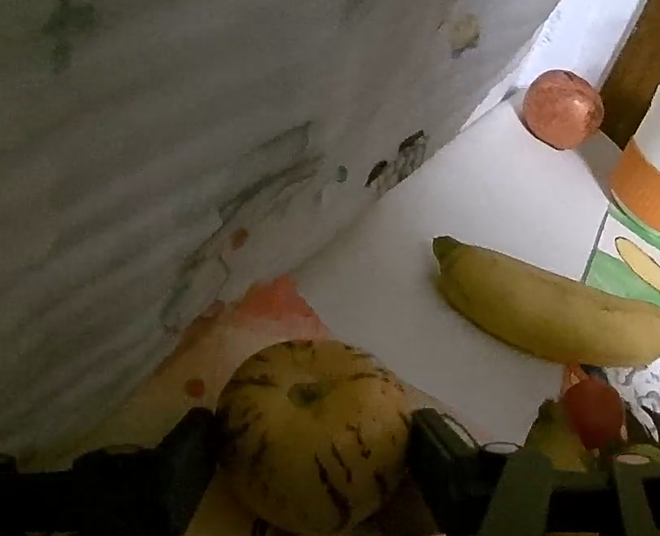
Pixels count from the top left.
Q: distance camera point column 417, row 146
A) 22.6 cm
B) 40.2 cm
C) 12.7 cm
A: A) 22.6 cm
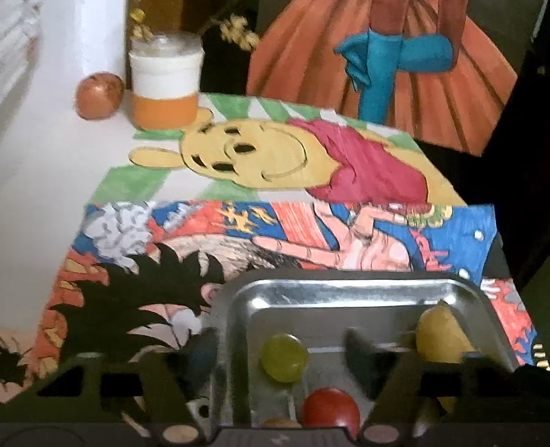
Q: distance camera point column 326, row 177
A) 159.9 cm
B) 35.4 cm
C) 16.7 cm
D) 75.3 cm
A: B) 35.4 cm
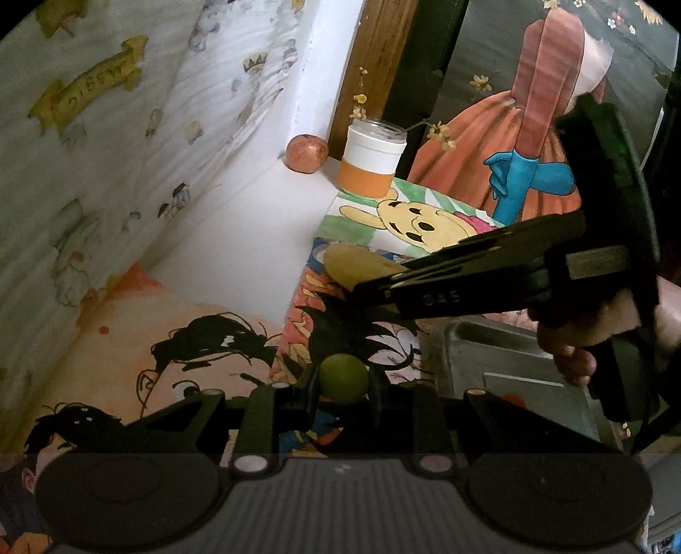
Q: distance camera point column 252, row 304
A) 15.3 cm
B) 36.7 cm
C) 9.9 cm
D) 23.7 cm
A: D) 23.7 cm
